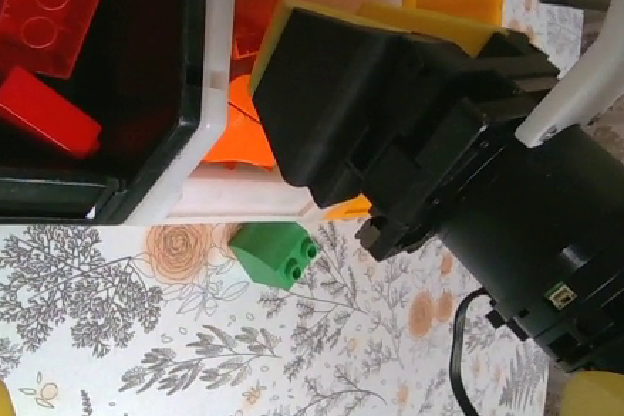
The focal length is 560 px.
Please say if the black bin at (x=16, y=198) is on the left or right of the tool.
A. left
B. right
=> A.
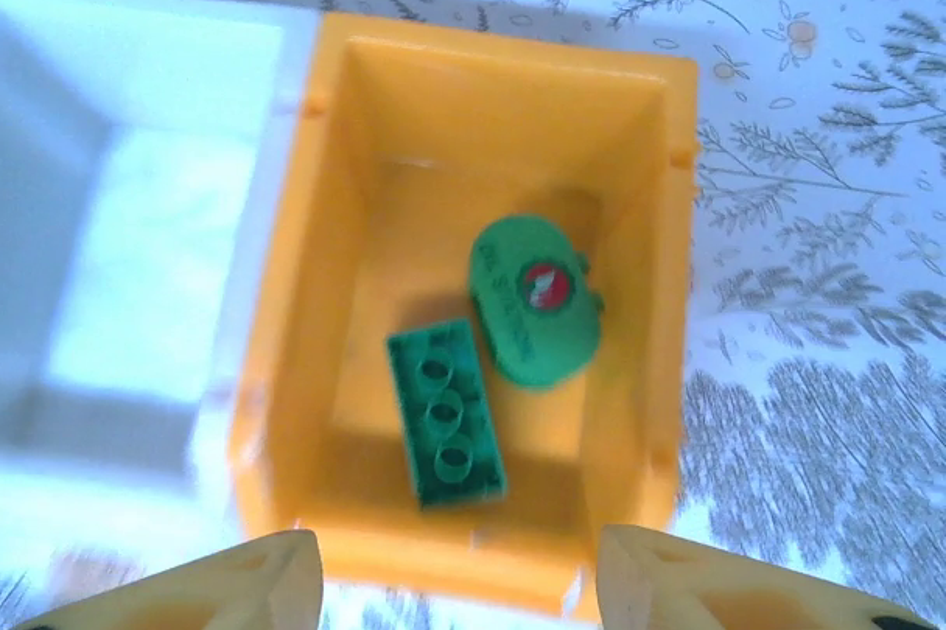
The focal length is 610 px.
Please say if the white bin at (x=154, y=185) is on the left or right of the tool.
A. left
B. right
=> A.
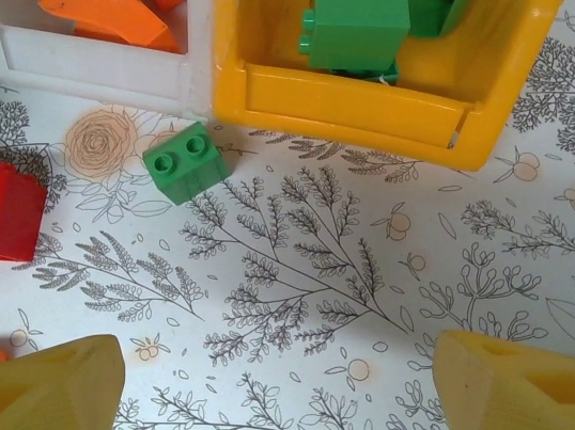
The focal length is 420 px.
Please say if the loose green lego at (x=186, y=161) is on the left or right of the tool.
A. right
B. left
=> B.
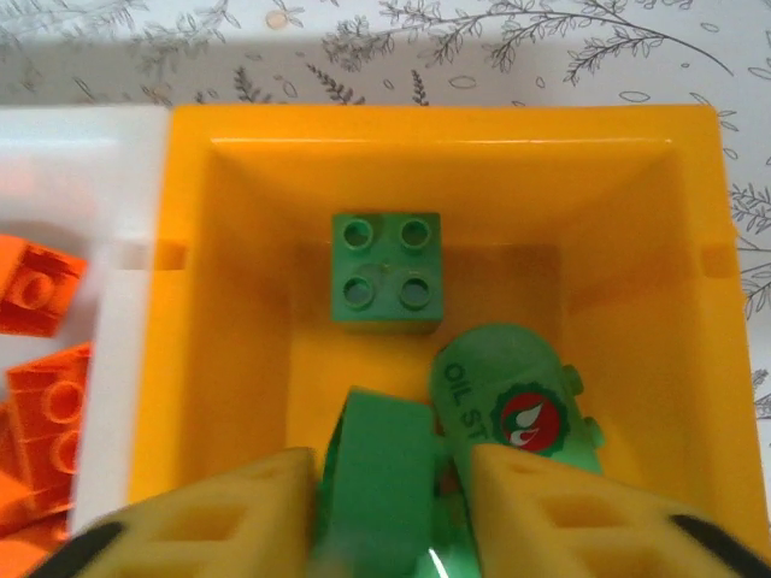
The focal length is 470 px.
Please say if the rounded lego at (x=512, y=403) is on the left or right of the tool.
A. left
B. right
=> B.
